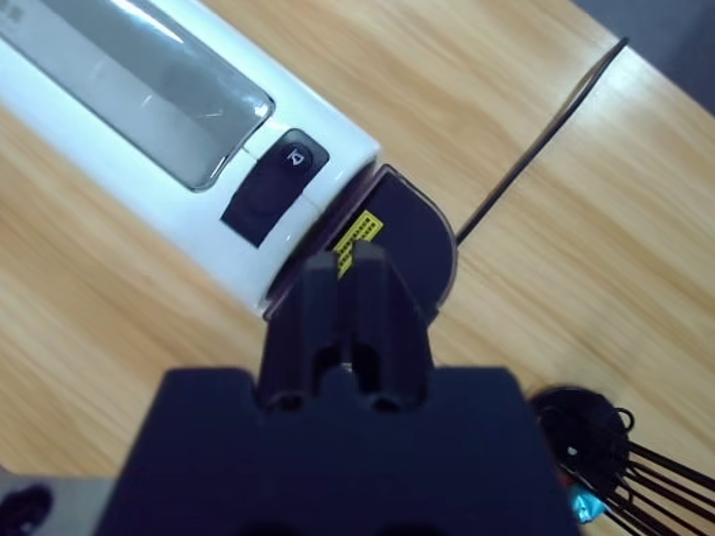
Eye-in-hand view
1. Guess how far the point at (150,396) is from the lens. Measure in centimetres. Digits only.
35.5
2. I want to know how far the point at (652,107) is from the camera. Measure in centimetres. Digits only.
41.5
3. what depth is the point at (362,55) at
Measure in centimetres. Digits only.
39.9
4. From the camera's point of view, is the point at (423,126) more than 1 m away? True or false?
false
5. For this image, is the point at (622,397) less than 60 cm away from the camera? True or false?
true
